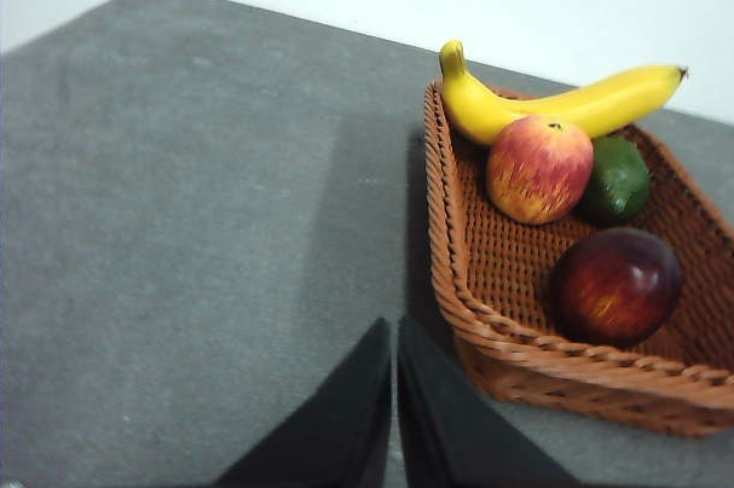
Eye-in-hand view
Relative to the end effector, the brown wicker basket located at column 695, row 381 falls on the right.
The brown wicker basket has a depth from the camera of 22 cm.
In the wrist camera frame, the gripper points at the brown wicker basket by going down.
